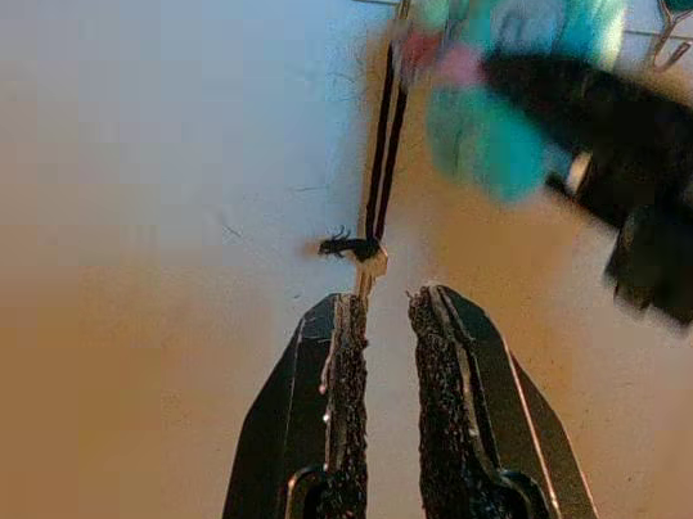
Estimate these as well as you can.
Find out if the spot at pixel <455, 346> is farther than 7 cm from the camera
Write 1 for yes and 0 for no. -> 1
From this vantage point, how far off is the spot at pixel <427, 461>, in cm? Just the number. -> 8.3
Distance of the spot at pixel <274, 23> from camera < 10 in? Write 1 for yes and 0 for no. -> 1
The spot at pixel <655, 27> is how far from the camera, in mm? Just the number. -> 198
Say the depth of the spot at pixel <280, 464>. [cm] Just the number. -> 6.7
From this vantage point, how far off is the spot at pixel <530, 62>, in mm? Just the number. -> 152
